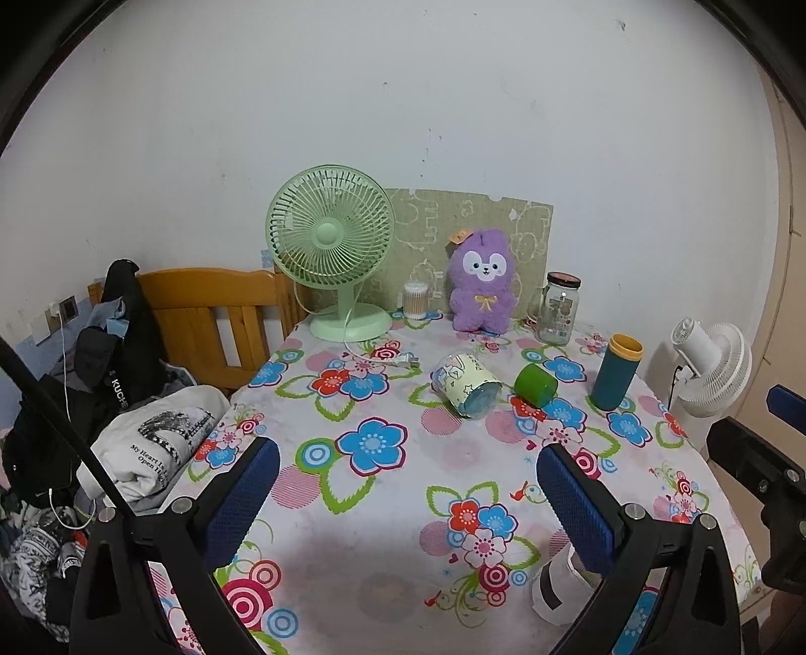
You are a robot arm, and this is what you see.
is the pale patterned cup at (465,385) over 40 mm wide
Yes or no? yes
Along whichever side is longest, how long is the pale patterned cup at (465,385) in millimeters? 92 mm
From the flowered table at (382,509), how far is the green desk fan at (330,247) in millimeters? 381 mm
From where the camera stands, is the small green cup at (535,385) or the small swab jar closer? the small green cup
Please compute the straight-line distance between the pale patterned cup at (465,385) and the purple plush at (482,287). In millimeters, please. 288 mm
